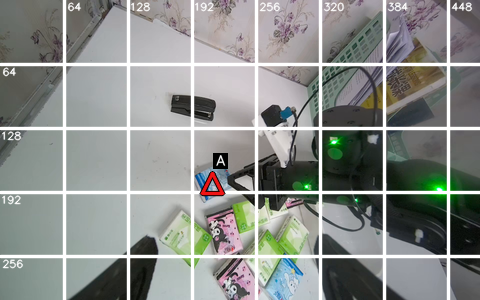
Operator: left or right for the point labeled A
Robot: left
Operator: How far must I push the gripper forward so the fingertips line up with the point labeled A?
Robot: 21.3 centimeters
